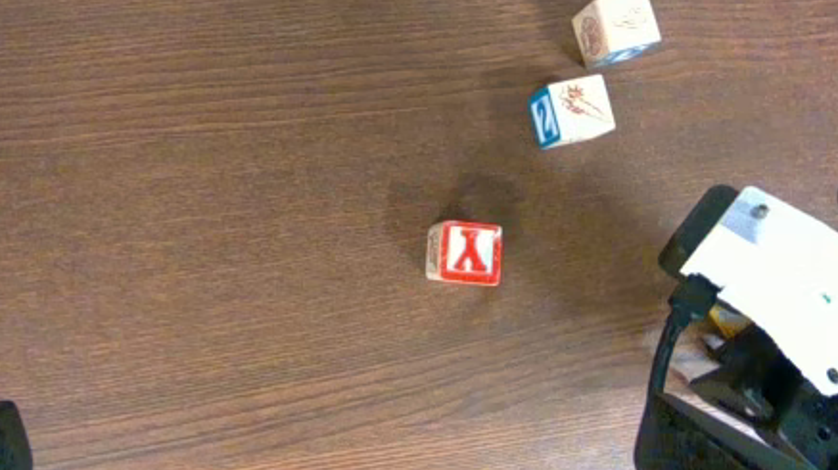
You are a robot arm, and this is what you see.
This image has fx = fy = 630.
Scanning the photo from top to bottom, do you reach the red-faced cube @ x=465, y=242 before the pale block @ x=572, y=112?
No.
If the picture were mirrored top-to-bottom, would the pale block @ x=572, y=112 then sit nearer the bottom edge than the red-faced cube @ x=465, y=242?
Yes.
